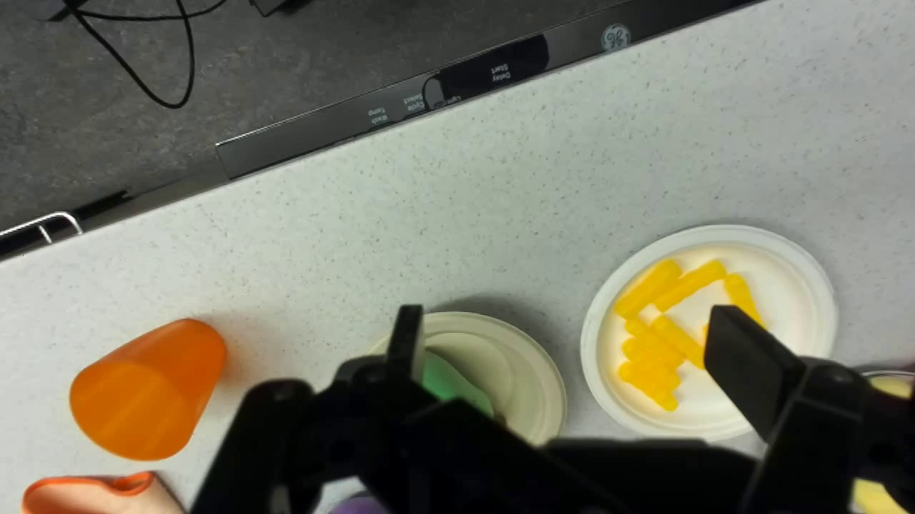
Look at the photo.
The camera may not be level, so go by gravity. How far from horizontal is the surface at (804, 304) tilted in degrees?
Approximately 39°.

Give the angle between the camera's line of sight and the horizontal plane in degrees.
Approximately 69°.

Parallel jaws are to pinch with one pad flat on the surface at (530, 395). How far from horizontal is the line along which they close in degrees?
Approximately 32°.

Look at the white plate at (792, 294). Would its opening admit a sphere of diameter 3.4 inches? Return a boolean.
True

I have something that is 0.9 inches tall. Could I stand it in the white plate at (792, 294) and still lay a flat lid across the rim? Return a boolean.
False

